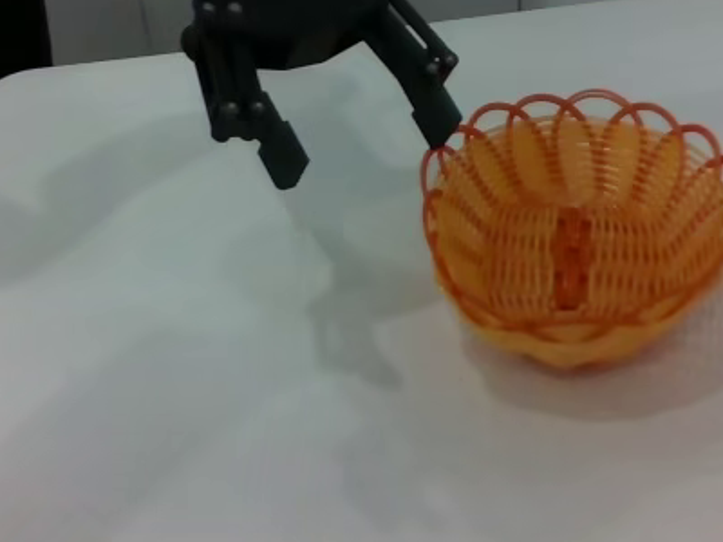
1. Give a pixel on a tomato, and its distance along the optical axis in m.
This photo doesn't show any tomato.
